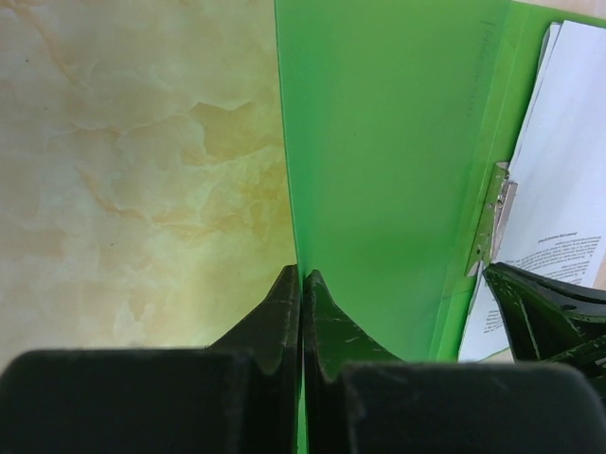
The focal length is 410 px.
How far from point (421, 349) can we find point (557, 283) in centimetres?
11.9

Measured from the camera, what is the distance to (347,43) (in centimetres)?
21.0

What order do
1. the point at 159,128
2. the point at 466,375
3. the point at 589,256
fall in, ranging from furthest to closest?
the point at 589,256 → the point at 159,128 → the point at 466,375

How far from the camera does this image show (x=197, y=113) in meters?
0.190

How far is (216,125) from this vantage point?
19.6 cm

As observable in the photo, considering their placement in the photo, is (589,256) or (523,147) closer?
(523,147)

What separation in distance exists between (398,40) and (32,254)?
21.1 centimetres

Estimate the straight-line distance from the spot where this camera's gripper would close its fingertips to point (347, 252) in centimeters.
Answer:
11.8

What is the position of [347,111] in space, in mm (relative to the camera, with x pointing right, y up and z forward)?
(24, 63, 224)

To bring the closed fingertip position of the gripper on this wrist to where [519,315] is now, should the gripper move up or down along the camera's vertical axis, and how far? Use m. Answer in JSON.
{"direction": "down", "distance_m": 0.044}

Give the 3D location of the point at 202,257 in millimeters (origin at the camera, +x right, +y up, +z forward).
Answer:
(-54, -17, 220)

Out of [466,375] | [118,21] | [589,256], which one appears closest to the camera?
[466,375]

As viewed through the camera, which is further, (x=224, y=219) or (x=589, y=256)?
(x=589, y=256)

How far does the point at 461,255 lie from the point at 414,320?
0.064 metres

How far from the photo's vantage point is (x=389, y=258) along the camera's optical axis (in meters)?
0.286

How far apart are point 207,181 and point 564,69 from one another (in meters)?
0.279

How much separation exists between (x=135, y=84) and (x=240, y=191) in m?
0.071

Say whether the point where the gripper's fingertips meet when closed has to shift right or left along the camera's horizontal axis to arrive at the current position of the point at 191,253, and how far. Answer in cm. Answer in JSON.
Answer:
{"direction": "left", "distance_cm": 5.8}

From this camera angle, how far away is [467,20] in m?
0.243

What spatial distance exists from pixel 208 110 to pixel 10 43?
3.06 inches

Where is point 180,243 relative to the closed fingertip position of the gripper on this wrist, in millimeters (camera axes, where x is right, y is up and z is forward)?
(-62, 11, 62)

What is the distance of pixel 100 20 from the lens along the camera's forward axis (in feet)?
0.519

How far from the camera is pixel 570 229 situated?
40.6 centimetres

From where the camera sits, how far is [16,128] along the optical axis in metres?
0.158

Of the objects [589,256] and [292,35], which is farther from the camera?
[589,256]

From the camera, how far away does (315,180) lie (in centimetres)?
23.1

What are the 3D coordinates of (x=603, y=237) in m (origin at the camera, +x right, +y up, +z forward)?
(0.331, -0.012, 0.448)
